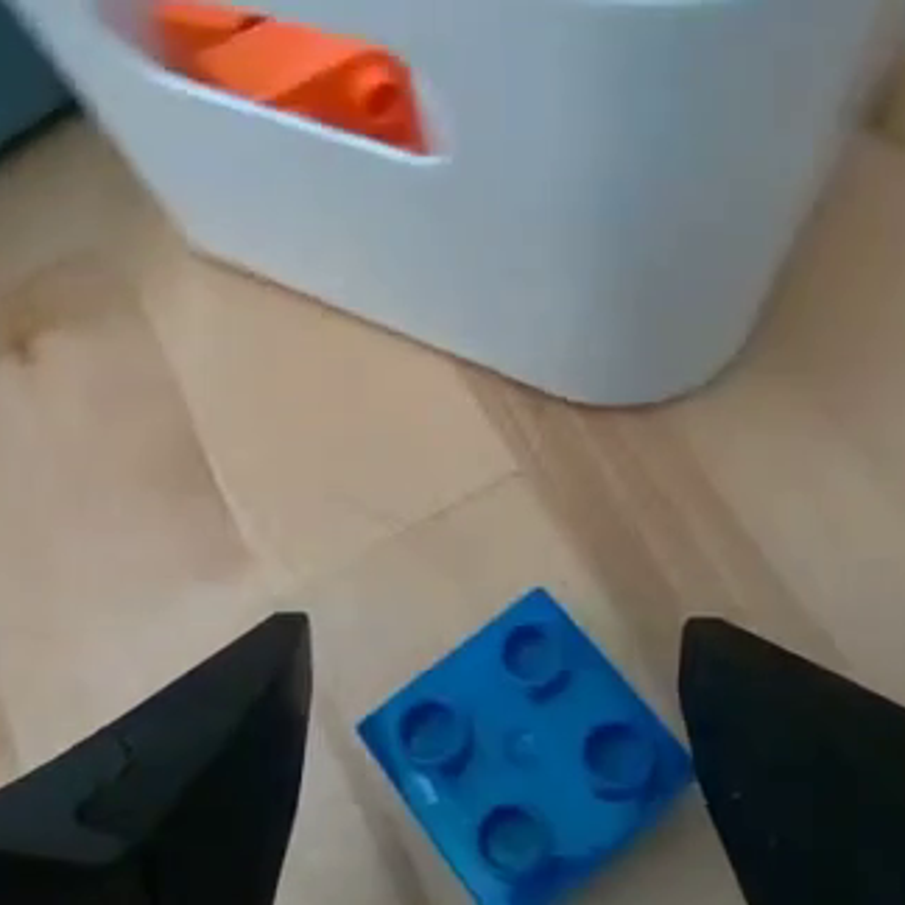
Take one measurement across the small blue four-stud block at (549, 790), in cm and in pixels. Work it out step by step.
True span ≈ 3.4 cm
Opposite edges: (444, 659), (608, 864)
Apparent span = sqrt((608 - 444)^2 + (864 - 659)^2) = 263 px
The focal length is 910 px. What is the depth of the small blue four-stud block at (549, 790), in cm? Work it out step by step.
Distance from the camera = focal length * true span / apparent span = 910 * 3.4 / 263 = 11.8 cm
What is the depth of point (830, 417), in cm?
15.0
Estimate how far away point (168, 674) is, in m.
0.149
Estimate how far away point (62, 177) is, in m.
0.209
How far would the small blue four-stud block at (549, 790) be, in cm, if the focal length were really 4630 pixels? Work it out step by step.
Distance from the camera = focal length * true span / apparent span = 4630 * 3.4 / 263 = 59.9 cm
